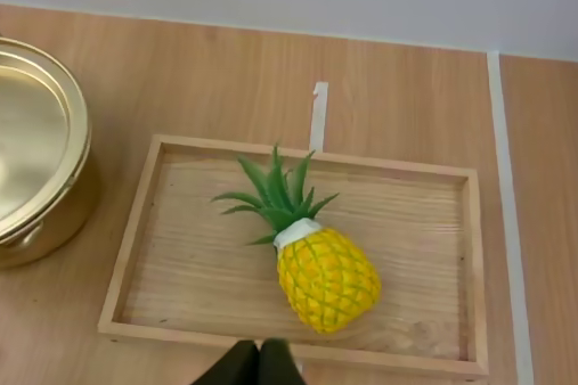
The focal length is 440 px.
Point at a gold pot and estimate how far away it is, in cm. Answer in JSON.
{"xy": [1, 156], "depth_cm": 28.2}
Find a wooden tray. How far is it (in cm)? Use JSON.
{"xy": [185, 283], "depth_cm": 32.1}
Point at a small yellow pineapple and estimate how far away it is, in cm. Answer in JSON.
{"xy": [315, 263], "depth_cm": 27.2}
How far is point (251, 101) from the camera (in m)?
0.396
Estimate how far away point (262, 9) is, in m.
0.410
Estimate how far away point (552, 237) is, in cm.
35.5
